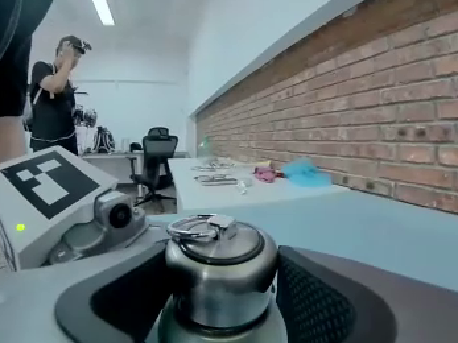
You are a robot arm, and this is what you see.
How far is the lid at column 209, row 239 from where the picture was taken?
7.9 cm
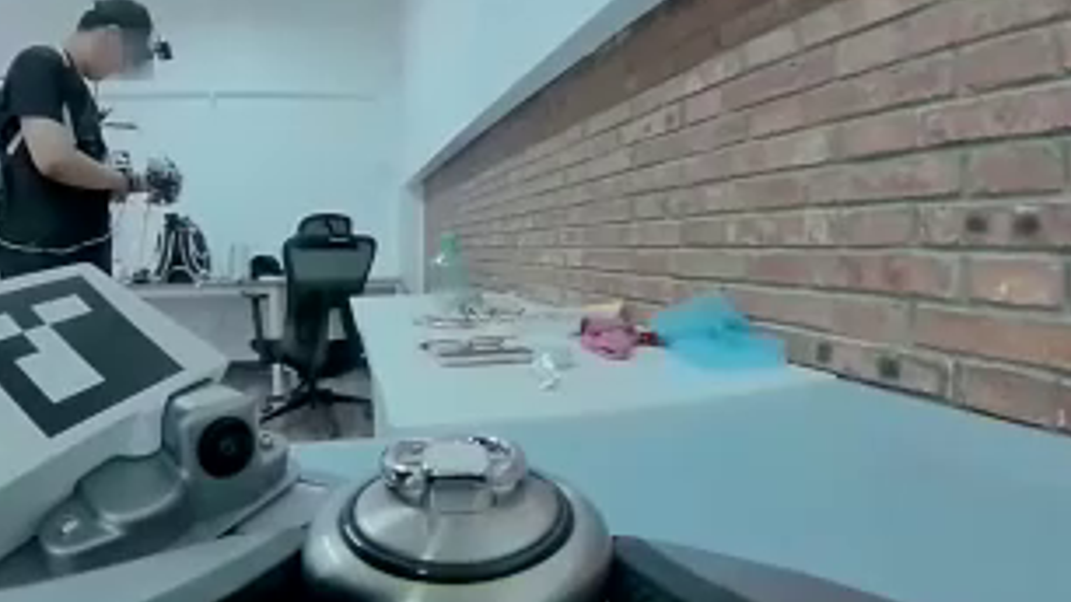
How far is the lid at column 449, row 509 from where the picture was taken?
8.0 cm
